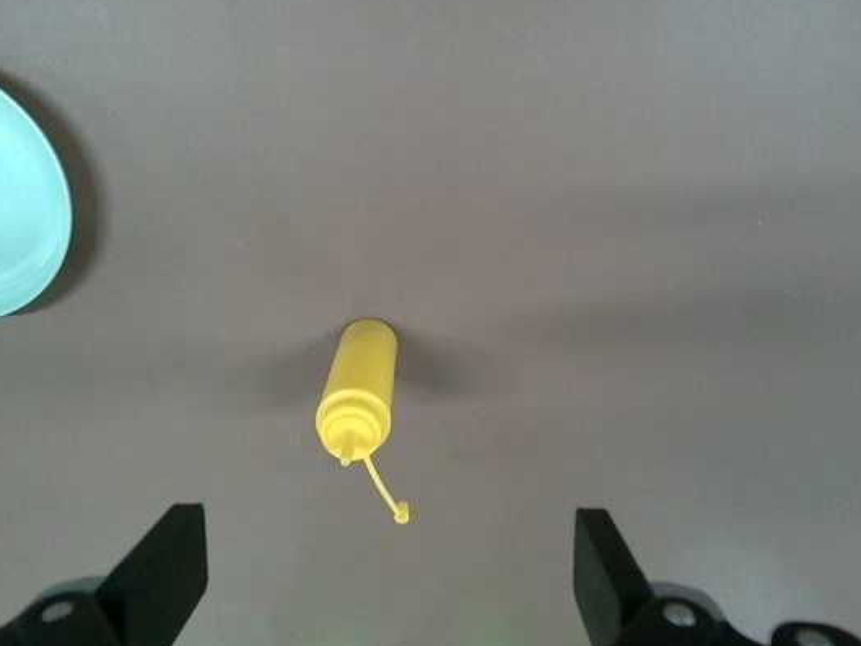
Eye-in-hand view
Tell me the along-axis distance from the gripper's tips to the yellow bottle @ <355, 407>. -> 22.5 centimeters in the pointing direction.
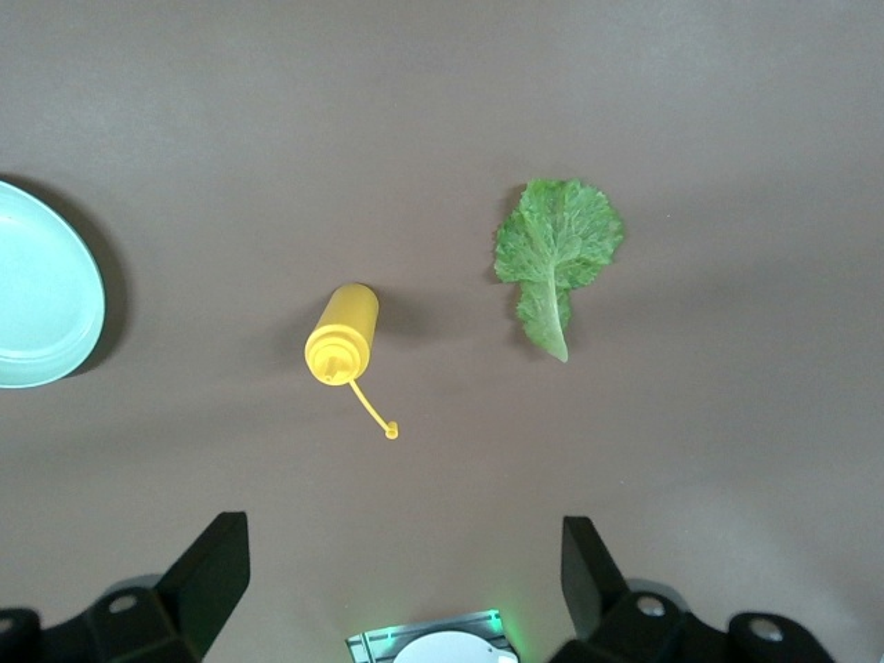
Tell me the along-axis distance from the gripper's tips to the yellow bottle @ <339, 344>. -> 22.5 centimeters in the pointing direction.
